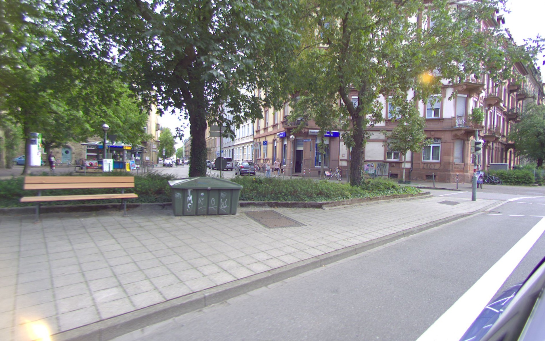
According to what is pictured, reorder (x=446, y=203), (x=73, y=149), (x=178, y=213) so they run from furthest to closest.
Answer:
1. (x=73, y=149)
2. (x=446, y=203)
3. (x=178, y=213)

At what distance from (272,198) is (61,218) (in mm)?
5123

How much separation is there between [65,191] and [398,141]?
71.3 ft

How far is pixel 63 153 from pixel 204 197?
5141 cm

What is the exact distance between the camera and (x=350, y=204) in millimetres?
9200

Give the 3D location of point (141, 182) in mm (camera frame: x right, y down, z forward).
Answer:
(-3522, 411, 7800)

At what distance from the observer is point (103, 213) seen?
6434 mm

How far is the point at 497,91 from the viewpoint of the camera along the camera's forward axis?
1219 inches

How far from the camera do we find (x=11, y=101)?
946 centimetres

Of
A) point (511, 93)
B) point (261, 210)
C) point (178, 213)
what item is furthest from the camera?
point (511, 93)

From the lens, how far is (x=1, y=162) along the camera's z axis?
24.4 m

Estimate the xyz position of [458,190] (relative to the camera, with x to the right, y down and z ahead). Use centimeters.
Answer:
(1220, 143, 1815)

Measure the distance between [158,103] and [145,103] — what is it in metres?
1.30

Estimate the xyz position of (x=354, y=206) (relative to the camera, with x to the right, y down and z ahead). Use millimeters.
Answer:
(2755, 1213, 9076)

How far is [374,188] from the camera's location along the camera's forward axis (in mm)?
11437

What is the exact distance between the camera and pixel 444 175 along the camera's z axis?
24.5 meters

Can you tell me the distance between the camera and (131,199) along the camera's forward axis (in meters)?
7.21

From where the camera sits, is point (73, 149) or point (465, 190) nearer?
point (465, 190)

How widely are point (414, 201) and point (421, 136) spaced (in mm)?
11205

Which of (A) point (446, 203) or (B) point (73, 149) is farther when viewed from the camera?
(B) point (73, 149)

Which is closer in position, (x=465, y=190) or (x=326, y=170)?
(x=465, y=190)

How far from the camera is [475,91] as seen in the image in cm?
2503

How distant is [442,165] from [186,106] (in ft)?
78.0
